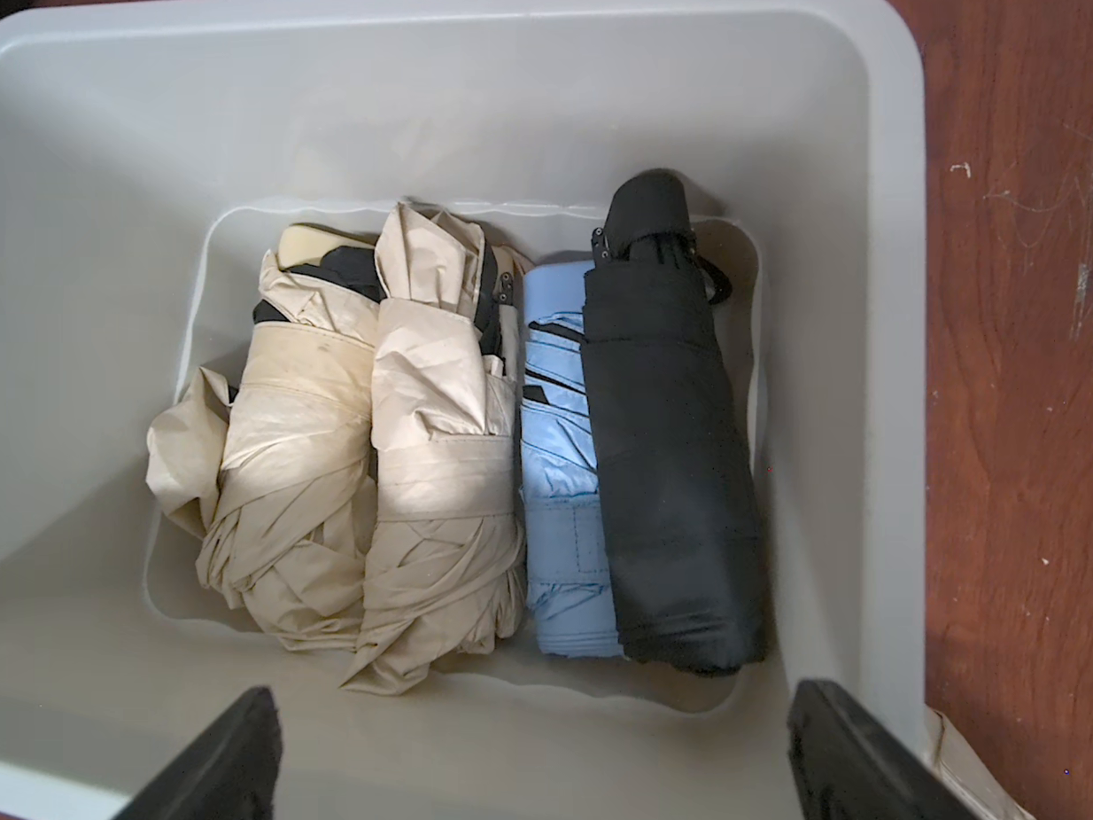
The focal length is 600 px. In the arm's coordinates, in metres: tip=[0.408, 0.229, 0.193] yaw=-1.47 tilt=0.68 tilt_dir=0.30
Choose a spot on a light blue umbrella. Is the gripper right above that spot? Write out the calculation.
Light blue umbrella: at (557, 449)
Spot straight below the gripper: (608, 605)
Gap right in the image ≈ -0.021 m
Gap up in the image ≈ 0.055 m
Image right, in the arm's axes = (cos(yaw), sin(yaw)) = (cos(-1.47), sin(-1.47)) = (0.101, -0.995)
Image up, in the arm's axes = (-sin(yaw), cos(yaw)) = (0.995, 0.101)
Move = gap right · image right + gap up · image up = -0.021 · (0.101, -0.995) + 0.055 · (0.995, 0.101) = (0.053, 0.026) m
Goal = tip + move = (0.408, 0.229) + (0.053, 0.026) = (0.461, 0.255) m
Distance to move = √(0.053² + 0.026²) = 0.059 m
Lined up (within 0.02 m)? 0.059 ≥ 0.02, so no
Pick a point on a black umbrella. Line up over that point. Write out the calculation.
Black umbrella: at (672, 449)
Spot straight below the gripper: (608, 605)
Gap right in the image ≈ 0.024 m
Gap up in the image ≈ 0.051 m
Image right, in the arm's axes = (cos(yaw), sin(yaw)) = (cos(-1.47), sin(-1.47)) = (0.101, -0.995)
Image up, in the arm's axes = (-sin(yaw), cos(yaw)) = (0.995, 0.101)
Move = gap right · image right + gap up · image up = 0.024 · (0.101, -0.995) + 0.051 · (0.995, 0.101) = (0.053, -0.019) m
Goal = tip + move = (0.408, 0.229) + (0.053, -0.019) = (0.461, 0.210) m
Distance to move = √(0.053² + (-0.019)²) = 0.056 m
Lined up before the move (within 0.02 m)? 0.056 ≥ 0.02, so no
